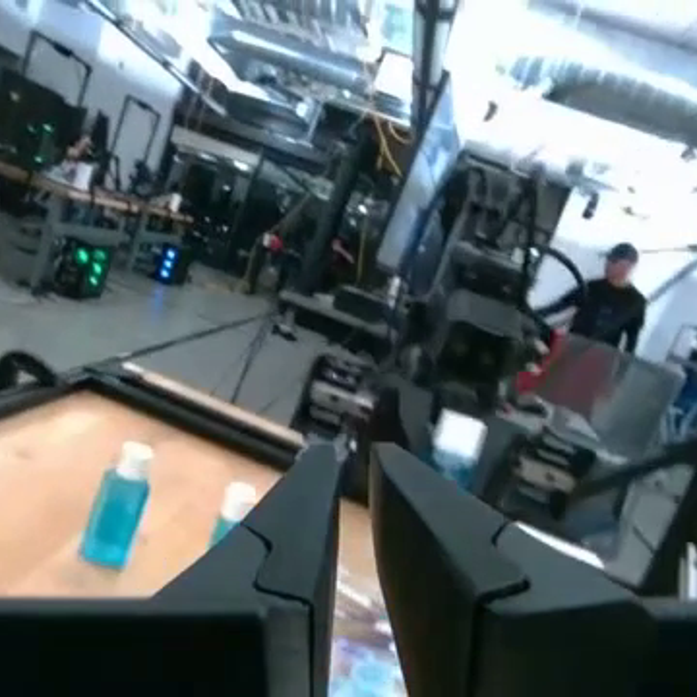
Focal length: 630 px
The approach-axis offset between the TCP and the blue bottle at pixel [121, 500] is 28.7 cm.
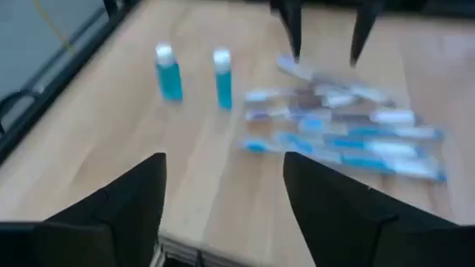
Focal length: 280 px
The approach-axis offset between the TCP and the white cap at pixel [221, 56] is 27.7 cm.
